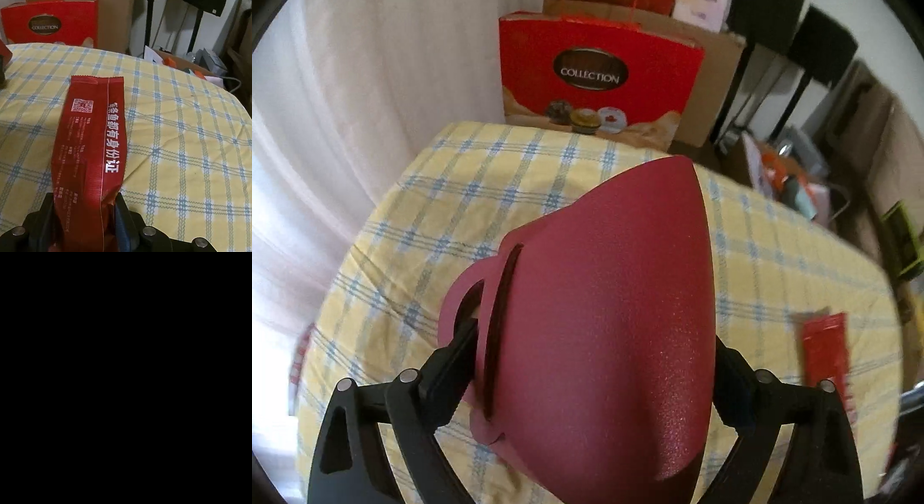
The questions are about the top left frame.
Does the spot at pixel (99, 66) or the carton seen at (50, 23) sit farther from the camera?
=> The carton seen at (50, 23).
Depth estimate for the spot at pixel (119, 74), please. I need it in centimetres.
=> 24.7 centimetres.
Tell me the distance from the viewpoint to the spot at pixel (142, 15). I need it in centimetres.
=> 82.0 centimetres.
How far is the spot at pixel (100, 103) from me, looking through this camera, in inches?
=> 7.1 inches.
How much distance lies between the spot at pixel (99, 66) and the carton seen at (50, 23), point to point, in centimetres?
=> 36.9 centimetres.
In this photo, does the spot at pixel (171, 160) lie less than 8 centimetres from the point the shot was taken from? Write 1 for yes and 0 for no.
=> 0
